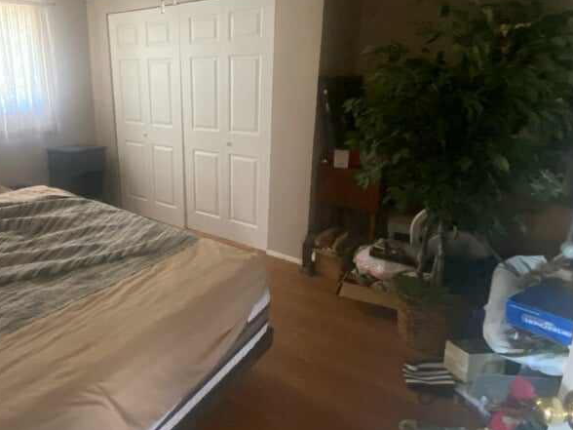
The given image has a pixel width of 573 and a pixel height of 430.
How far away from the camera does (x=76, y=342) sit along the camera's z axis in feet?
3.65

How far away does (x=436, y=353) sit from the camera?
2.24m

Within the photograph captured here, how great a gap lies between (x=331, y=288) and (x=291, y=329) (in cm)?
57

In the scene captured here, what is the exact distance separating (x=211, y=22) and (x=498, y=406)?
9.37 ft

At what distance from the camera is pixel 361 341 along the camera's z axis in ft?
7.70

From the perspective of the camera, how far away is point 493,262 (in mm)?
2473

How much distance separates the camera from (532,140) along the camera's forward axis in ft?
5.66

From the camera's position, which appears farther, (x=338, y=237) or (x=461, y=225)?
(x=338, y=237)

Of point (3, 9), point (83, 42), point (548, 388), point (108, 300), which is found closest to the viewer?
point (108, 300)

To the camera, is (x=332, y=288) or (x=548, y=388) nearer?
(x=548, y=388)

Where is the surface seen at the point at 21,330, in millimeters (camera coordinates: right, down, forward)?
(-836, 365, 1132)

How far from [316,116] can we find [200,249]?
1.43 m

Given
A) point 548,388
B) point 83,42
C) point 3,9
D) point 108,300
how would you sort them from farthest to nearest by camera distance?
point 83,42, point 3,9, point 548,388, point 108,300

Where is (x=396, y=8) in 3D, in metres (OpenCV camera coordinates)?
(0.77, -1.54, 3.01)

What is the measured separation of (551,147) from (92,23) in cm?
369

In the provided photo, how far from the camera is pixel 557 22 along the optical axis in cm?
160

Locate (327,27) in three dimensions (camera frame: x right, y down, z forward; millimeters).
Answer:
(252, -1263, 2648)

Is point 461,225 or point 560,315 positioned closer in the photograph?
point 560,315

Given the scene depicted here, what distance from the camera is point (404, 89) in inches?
67.9

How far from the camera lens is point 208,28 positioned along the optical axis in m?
2.94

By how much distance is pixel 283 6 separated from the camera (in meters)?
2.65

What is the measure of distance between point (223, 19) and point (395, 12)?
1269mm

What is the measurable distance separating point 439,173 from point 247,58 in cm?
174
